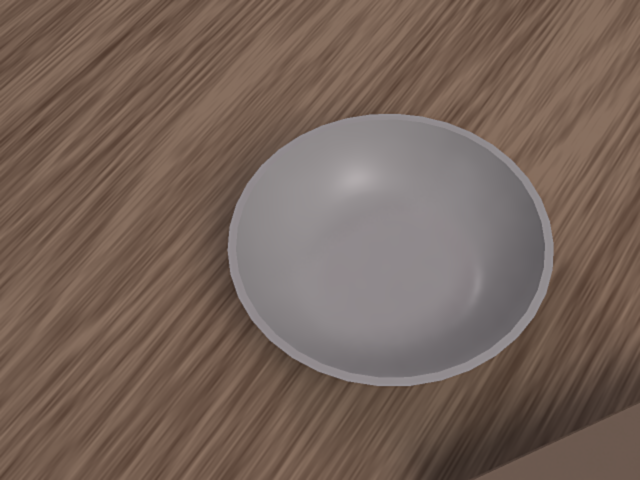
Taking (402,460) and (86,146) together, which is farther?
(86,146)

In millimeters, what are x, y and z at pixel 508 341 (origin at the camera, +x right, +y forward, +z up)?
(62, 279, -33)

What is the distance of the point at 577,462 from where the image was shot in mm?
255

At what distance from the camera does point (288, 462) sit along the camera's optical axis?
289 mm

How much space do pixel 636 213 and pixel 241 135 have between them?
0.168 m

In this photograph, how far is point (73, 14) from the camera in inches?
16.47

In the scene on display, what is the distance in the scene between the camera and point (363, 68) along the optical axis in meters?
0.389

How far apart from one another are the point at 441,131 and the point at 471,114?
0.045m

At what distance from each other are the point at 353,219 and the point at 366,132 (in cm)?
3.5

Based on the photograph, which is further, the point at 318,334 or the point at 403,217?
the point at 403,217

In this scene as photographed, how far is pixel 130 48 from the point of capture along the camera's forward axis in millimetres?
403

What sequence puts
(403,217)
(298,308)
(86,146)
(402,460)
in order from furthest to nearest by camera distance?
(86,146), (403,217), (298,308), (402,460)

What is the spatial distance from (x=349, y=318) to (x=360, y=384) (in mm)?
25

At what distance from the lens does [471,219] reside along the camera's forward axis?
12.99 inches

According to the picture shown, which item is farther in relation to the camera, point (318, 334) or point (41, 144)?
point (41, 144)

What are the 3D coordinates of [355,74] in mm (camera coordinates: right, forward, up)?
(16, 387, 76)

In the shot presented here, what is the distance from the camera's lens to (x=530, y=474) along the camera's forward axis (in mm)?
253

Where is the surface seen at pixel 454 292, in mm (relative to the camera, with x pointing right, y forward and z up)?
(50, 318, -20)

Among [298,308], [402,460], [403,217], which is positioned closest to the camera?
[402,460]

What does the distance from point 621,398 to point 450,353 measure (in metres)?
0.062

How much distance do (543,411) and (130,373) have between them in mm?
148

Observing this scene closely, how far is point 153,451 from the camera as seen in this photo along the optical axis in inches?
11.56

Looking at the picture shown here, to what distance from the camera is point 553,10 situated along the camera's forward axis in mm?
403
